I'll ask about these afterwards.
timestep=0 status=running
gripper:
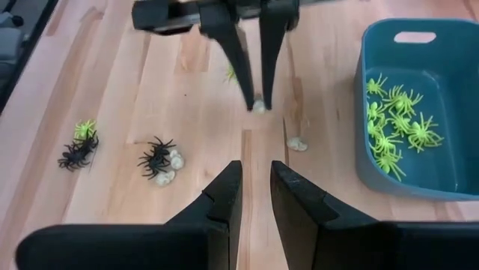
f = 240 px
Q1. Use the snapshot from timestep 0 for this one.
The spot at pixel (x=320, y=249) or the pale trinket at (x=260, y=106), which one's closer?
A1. the spot at pixel (x=320, y=249)

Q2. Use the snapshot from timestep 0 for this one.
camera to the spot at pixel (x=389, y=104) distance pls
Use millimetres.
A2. 236 mm

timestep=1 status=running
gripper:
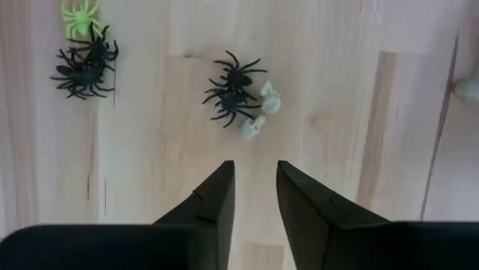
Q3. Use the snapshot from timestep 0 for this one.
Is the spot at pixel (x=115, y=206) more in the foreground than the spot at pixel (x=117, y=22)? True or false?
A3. true

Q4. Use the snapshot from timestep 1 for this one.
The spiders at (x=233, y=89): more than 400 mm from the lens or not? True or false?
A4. false

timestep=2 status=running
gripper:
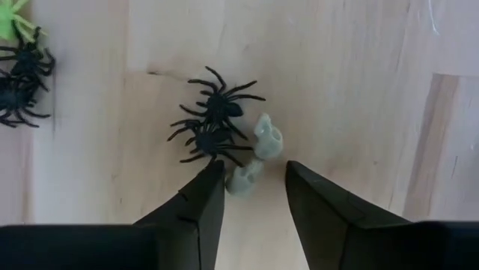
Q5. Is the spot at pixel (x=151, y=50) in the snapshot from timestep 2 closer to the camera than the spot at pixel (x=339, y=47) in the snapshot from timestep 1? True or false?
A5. true

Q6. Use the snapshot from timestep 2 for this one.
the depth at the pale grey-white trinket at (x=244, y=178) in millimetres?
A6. 107 mm

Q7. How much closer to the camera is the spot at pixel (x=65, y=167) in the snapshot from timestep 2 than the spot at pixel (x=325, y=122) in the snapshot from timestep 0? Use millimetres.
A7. 130 mm

